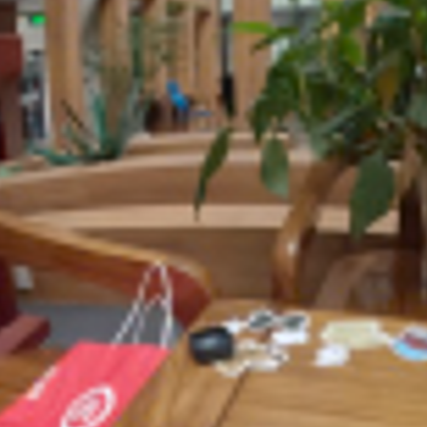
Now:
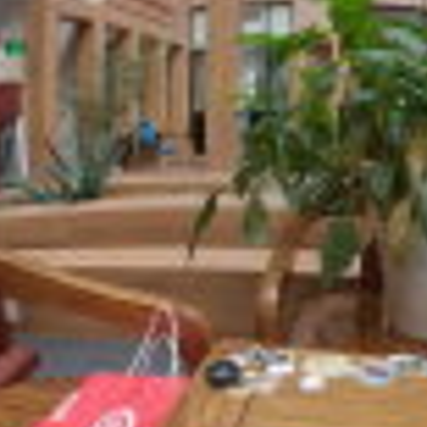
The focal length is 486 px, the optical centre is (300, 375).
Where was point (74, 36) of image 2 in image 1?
[97, 3]
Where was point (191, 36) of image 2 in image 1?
[219, 1]
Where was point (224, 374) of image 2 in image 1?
[212, 344]
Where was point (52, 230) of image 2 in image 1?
[68, 192]
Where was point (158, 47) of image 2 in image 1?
[185, 11]
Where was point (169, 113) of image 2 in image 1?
[198, 77]
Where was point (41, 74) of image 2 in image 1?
[63, 42]
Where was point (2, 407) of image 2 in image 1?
out of view
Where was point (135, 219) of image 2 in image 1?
[155, 177]
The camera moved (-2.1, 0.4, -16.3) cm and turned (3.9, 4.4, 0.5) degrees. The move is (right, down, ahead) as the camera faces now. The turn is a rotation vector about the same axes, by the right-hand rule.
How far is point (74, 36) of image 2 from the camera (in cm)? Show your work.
Same point in image 1: (97, 3)
Lens distortion: too large to triangulate
Depth ≈ 456.5 cm
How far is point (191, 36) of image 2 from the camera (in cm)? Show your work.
Same point in image 1: (219, 1)
Lens distortion: too large to triangulate
Depth ≈ 611.0 cm
